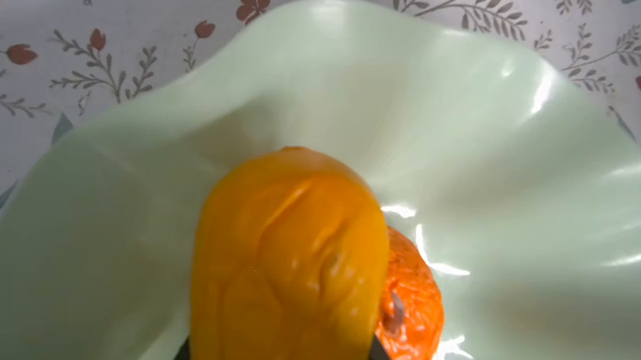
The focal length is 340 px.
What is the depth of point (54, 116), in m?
0.130
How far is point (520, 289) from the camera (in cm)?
13.8
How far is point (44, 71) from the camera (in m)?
0.130
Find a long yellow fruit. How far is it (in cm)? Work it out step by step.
Location: (286, 291)
Opposite edges: (190, 297), (381, 301)
Size in pixels = sqrt((381 - 190)^2 + (301 - 297)^2) = 191 px
Real size ≈ 4.0 cm
Distance from the camera = focal length * real size / size in pixels = 340 * 4.0 / 191 = 7.1 cm
